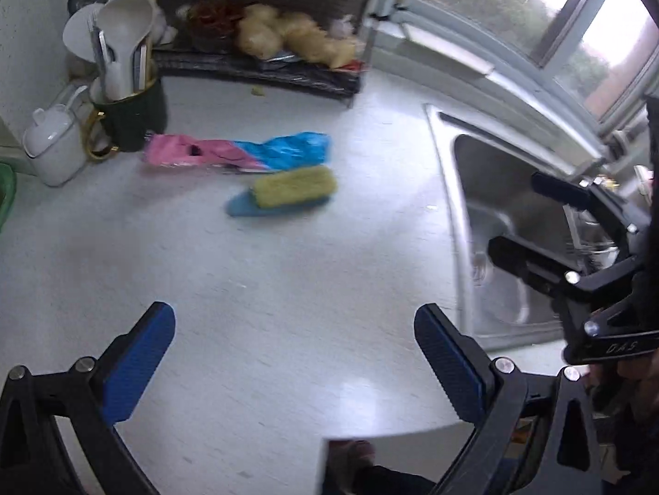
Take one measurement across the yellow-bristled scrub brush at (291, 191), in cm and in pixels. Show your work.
Actual span ≈ 11.9 cm
Edge pixels: (226, 205), (336, 182)
Span in pixels = √((336 - 226)² + (205 - 182)²) = 112 px
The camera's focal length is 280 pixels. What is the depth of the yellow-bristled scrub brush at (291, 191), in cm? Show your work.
Depth = focal length × actual span / span in pixels = 280 × 11.9 / 112 = 29.8 cm
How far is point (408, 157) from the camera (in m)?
0.354
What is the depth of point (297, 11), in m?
0.316
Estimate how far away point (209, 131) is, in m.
0.341
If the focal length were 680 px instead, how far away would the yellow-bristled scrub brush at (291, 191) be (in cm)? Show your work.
Depth = focal length × actual span / span in pixels = 680 × 11.9 / 112 = 72.2 cm
